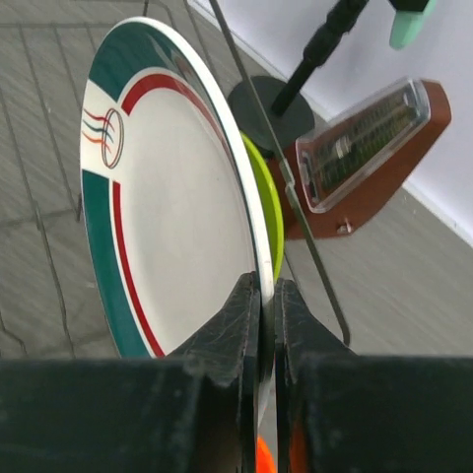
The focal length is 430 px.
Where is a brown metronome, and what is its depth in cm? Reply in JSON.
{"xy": [356, 157], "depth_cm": 37.1}
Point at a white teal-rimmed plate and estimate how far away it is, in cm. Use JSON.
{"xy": [170, 196], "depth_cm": 22.0}
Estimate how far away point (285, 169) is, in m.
0.423
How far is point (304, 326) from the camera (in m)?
0.096
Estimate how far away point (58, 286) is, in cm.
35.1
